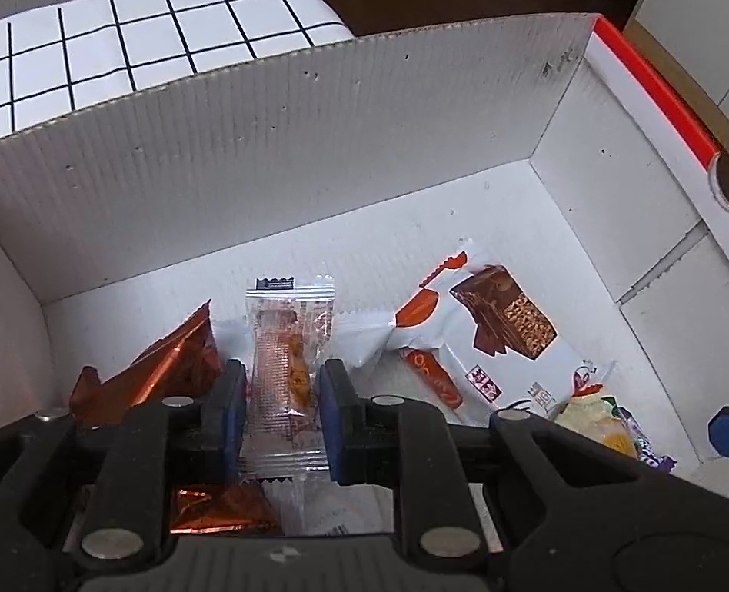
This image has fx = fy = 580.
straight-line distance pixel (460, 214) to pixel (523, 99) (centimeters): 6.7
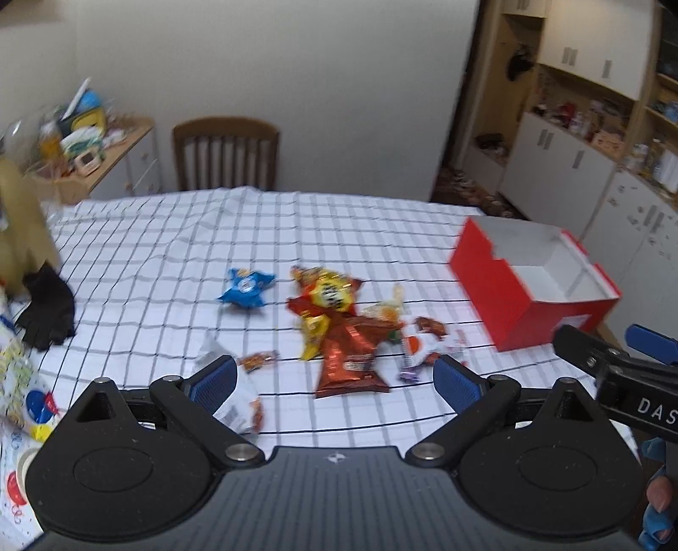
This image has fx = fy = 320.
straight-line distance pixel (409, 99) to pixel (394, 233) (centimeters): 88.8
